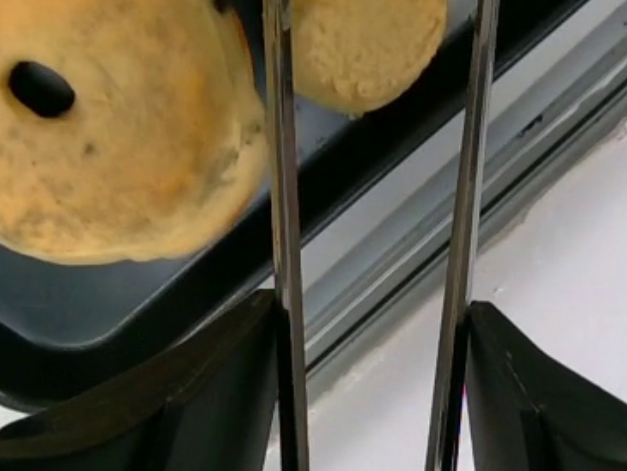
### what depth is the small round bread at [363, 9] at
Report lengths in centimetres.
About 22.0 cm from the camera.

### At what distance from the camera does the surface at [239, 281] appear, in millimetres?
It's about 273 mm away.

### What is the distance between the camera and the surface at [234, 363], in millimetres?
Estimated at 114 mm.

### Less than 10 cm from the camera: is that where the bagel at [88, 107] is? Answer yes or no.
no

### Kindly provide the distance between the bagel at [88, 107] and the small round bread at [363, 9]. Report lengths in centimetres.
About 9.1 cm apart.

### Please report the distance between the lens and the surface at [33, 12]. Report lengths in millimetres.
Around 207 mm.

